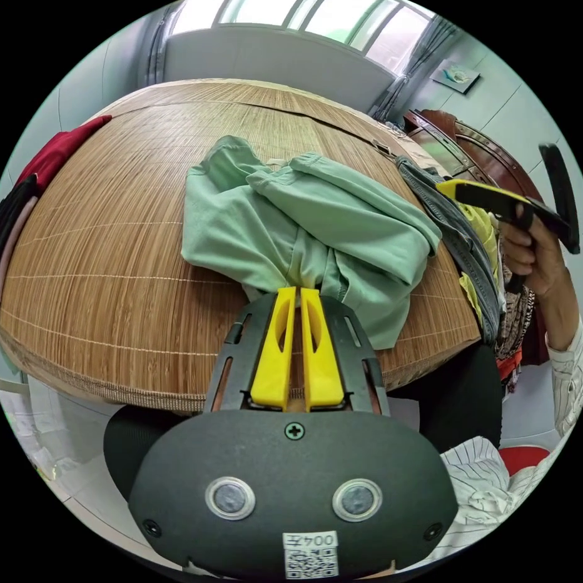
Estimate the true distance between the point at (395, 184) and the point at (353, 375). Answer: Estimated: 24.7 inches.
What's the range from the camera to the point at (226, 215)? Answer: Close to 6.3 inches.
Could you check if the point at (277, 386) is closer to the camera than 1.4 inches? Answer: No
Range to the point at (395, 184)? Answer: Its depth is about 17.9 inches.
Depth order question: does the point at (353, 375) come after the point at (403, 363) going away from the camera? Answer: No
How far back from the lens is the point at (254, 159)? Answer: It's about 8.7 inches away.
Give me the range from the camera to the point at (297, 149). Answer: Estimated at 13.3 inches.
